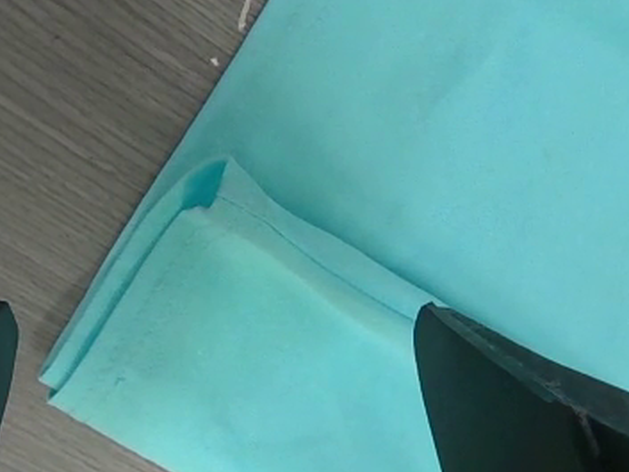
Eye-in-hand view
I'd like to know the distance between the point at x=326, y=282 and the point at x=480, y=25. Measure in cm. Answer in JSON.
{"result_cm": 10.1}

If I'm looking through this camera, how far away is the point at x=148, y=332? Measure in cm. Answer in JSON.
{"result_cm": 21.5}

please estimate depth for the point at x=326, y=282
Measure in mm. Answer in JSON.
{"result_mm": 235}

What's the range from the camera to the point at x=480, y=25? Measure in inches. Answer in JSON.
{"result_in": 9.6}

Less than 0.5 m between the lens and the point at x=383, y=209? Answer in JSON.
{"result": true}

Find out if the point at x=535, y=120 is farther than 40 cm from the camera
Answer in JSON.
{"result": false}

